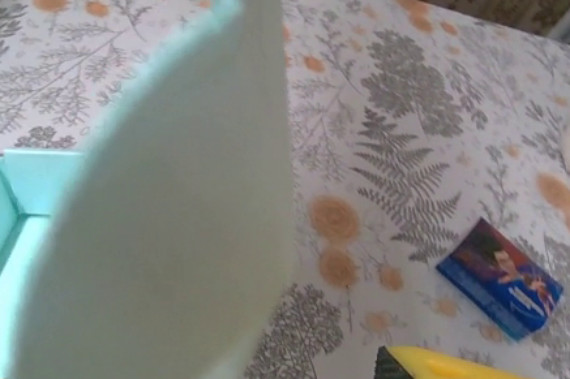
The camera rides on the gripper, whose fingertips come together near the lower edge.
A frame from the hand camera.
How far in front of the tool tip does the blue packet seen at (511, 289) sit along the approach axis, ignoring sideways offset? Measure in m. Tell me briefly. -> 0.205 m more.
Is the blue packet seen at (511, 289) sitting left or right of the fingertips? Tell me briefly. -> Should be right.
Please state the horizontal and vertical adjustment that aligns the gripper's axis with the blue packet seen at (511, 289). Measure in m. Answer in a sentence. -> Go 0.180 m right and 0.139 m down.
